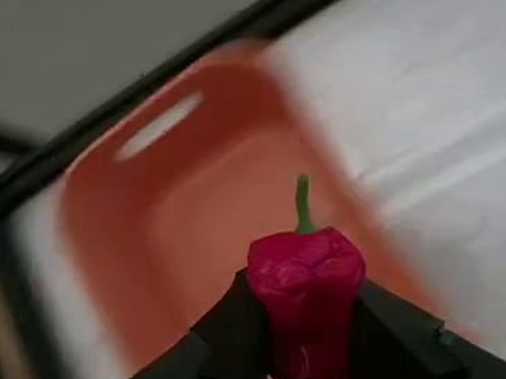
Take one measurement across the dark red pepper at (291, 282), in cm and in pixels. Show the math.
Real span ≈ 2.2 cm
Edge pixels: (246, 275), (356, 293)
Span in the image = √((356 − 246)² + (293 − 275)²) = 111 px
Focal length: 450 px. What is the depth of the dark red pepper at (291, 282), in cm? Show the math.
Distance from the camera = focal length × real span ÷ span in the image = 450 × 2.2 ÷ 111 = 8.9 cm
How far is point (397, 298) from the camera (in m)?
0.088
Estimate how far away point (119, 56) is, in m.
1.105
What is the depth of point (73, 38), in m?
1.137
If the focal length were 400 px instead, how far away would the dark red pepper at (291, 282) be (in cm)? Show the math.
Distance from the camera = focal length × real span ÷ span in the image = 400 × 2.2 ÷ 111 = 7.9 cm
